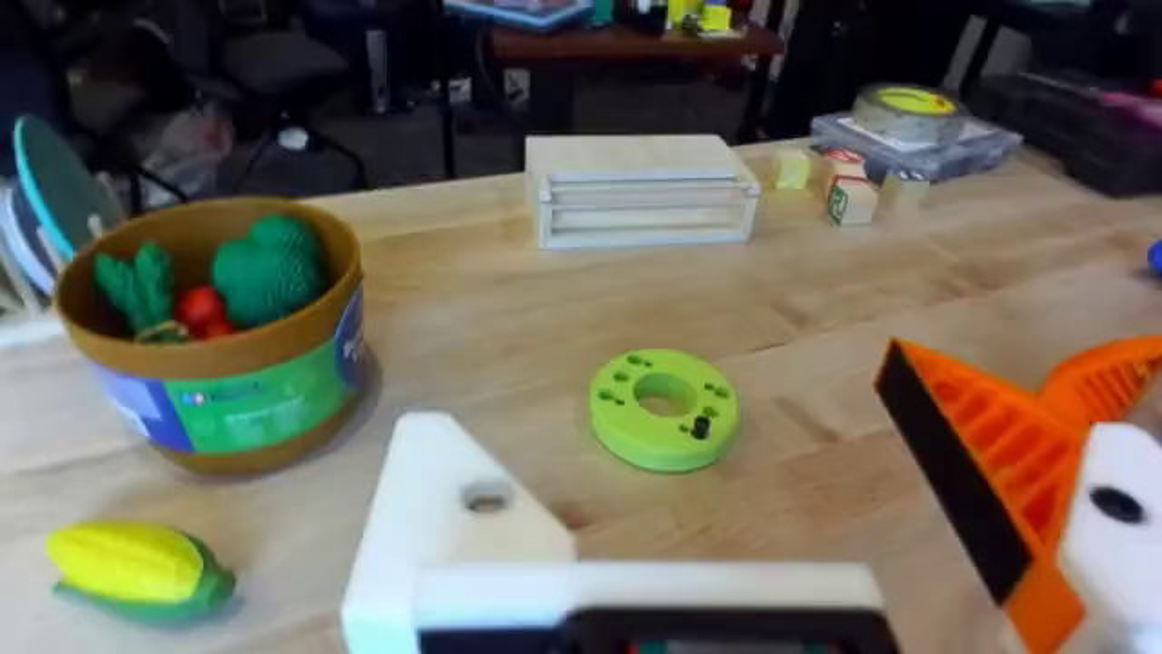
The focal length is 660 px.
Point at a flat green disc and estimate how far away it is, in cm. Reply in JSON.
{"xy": [663, 407], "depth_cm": 40.6}
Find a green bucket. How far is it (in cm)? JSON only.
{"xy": [216, 346], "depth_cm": 28.6}
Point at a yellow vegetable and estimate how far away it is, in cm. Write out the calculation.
Location: (135, 567)
Edges: (59, 572), (231, 572)
Size in the image = 231 - 59 = 172 px
Actual size: about 7.5 cm
Distance from the camera = focal length * actual size / size in the image = 660 * 7.5 / 172 = 28.8 cm
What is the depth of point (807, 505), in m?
0.355
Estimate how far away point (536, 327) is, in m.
0.466
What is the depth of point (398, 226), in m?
0.568
